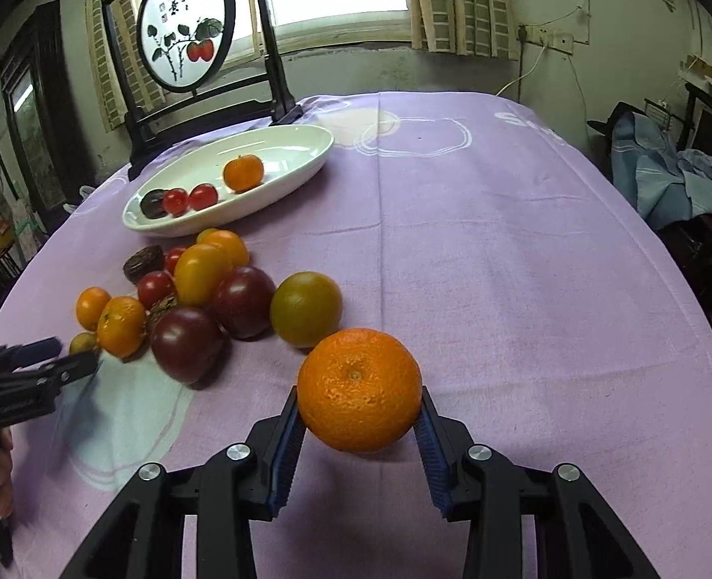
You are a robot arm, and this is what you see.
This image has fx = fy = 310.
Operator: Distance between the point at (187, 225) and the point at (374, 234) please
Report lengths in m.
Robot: About 0.152 m, straight-line.
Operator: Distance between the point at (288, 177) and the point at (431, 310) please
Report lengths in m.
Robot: About 0.162 m, straight-line.
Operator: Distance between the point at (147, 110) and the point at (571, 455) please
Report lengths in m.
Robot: About 1.487 m, straight-line.
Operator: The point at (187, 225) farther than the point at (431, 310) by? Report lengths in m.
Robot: The gap is 0.055 m.
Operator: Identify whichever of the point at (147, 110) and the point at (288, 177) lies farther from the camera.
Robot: Farther: the point at (147, 110)
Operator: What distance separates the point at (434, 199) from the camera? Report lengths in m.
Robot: 0.249 m or so.
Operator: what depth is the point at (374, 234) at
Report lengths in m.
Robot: It's 0.227 m away.
